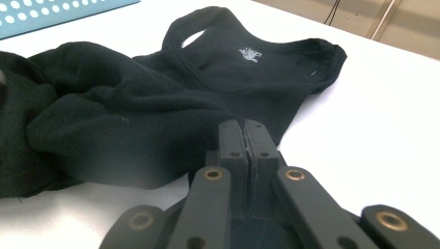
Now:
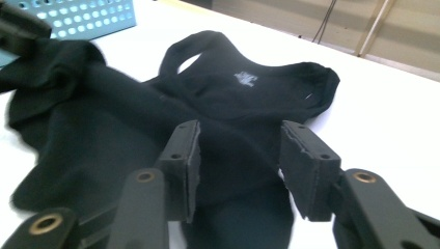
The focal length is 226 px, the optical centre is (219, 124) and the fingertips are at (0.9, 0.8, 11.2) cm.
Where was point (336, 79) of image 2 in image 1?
[343, 55]
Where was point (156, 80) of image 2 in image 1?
[159, 53]
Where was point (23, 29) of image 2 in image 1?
out of view
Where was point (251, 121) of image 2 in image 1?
[254, 95]
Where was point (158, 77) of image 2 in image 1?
[161, 50]
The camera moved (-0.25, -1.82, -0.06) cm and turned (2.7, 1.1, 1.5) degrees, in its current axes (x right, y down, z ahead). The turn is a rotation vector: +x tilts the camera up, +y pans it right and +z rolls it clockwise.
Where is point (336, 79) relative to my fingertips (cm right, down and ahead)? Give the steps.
Match in image 1: (343, 55)
Lens distortion: small
With the camera's turn undone = (343, 55) rotated by (-2.7, -1.1, -1.5) degrees = (334, 64)
Shift in y = 64 − 79 = -15 px
Pixels from centre = 64 − 124 = -60 px
Depth = (focal length × move down − pixels from centre × move ahead) / shift = (226 × (-1.82) − (-60) × (-0.06)) / (-15) = (-411.32 − 3.6) / (-15) = -414.92 / (-15) = 27.7 cm
Right of the camera ≈ 14.6 cm
Down from the camera ≈ -5.6 cm
From the fingertips = (right, down, depth) − fingertips = (14.6, -5.6, 27.7) − (0.9, 0.8, 11.2) = (13.7, -6.4, 16.5) cm
Would the fingertips close on that exact spot? no
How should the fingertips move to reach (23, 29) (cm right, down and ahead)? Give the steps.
Match in image 1: out of view, so can't triangulate
Depth ≈ 19.7 cm
Right of the camera ≈ -17.2 cm
Down from the camera ≈ -8.4 cm
From the fingertips = (right, down, depth) − fingertips = (-17.2, -8.4, 19.7) − (0.9, 0.8, 11.2) = (-18.1, -9.2, 8.5) cm
Would the fingertips close on that exact spot? no
